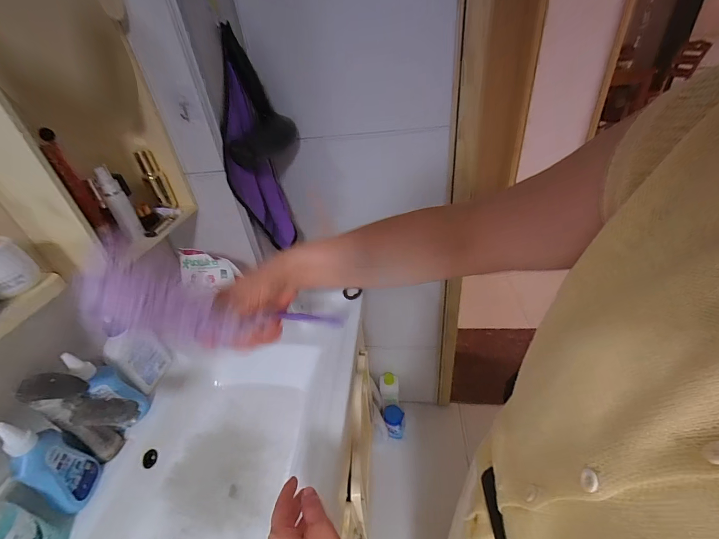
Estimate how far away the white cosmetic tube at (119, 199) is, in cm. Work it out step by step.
Edge pixels: (97, 167), (139, 239)
Physical size ~ 14.9 cm
Size in the image = sqrt((139 - 97)**2 + (239 - 167)**2) = 83 px
Focal length ~ 320 px
Depth = focal length * physical size / size in the image = 320 * 14.9 / 83 = 57.4 cm
